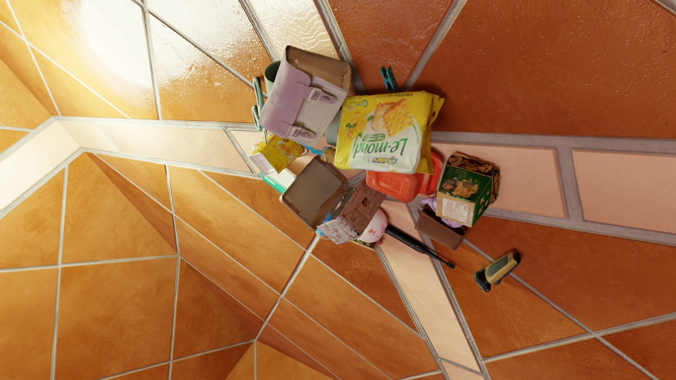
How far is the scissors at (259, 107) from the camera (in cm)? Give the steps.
Edges: (257, 76), (265, 142)
True size across the line of sight ≈ 17.1 cm
Size in the image = √((265 − 257)² + (142 − 76)²) = 66 px
Focal length ≈ 480 px
Depth = focal length × true size ÷ size in the image = 480 × 17.1 ÷ 66 = 124.4 cm
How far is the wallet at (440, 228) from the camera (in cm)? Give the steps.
Edges: (418, 216), (462, 241)
True size across the line of sight ≈ 12.5 cm
Size in the image = √((462 − 418)² + (241 − 216)²) = 51 px
Depth = focal length × true size ÷ size in the image = 480 × 12.5 ÷ 51 = 117.6 cm
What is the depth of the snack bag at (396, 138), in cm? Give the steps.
Edges: (334, 165), (443, 98)
True size across the line of sight ≈ 25.8 cm
Size in the image = √((443 − 334)² + (165 − 98)²) = 128 px
Depth = focal length × true size ÷ size in the image = 480 × 25.8 ÷ 128 = 96.8 cm
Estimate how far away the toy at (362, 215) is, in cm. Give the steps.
Edges: (330, 222), (387, 222)
True size across the line of sight ≈ 16.0 cm
Size in the image = 387 − 330 = 57 px
Depth = focal length × true size ÷ size in the image = 480 × 16.0 ÷ 57 = 134.7 cm
